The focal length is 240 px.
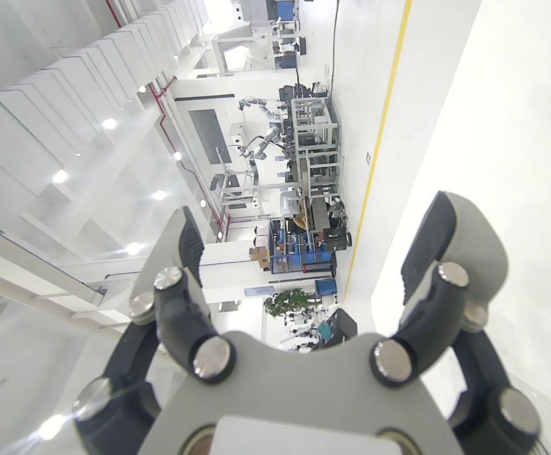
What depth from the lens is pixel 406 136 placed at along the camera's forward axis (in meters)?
1.673

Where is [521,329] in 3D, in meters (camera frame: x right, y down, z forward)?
(0.262, 0.107, 0.240)

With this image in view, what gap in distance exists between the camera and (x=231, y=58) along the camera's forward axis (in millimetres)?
6084

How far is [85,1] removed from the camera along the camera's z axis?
154.77 inches

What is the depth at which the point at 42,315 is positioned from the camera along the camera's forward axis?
16.225ft

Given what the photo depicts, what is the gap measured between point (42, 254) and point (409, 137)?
234.18 inches

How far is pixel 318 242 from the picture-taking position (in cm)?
476.3

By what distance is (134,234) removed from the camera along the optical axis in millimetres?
6327

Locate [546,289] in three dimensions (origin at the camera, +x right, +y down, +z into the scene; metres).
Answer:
(0.253, 0.058, 0.202)

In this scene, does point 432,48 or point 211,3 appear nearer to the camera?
point 432,48

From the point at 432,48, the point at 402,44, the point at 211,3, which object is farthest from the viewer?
the point at 211,3

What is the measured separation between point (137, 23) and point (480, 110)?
6.092m

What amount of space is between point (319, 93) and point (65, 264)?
5882mm

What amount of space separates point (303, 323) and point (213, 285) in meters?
2.938

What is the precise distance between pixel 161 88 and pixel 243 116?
217.8 centimetres

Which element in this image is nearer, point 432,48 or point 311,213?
point 432,48

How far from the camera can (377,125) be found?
87.75 inches

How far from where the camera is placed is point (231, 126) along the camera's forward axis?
6.634m

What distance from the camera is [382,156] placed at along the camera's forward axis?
2.208 meters

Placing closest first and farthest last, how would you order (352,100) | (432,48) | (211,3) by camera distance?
(432,48) → (352,100) → (211,3)

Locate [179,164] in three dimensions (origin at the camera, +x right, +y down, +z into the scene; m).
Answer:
(-2.838, -1.982, 7.321)

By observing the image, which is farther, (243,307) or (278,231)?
(243,307)

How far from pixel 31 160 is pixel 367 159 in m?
4.810
